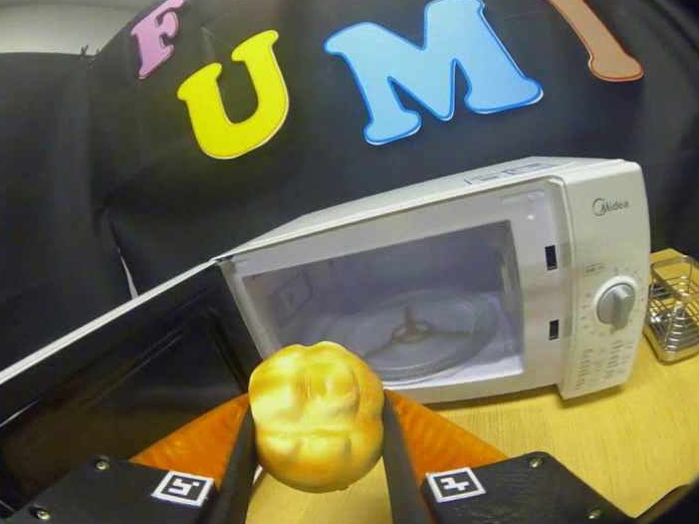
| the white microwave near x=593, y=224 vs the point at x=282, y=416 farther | the white microwave near x=593, y=224 |
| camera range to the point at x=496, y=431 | 10 in |
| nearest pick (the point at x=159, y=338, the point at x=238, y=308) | the point at x=159, y=338 |
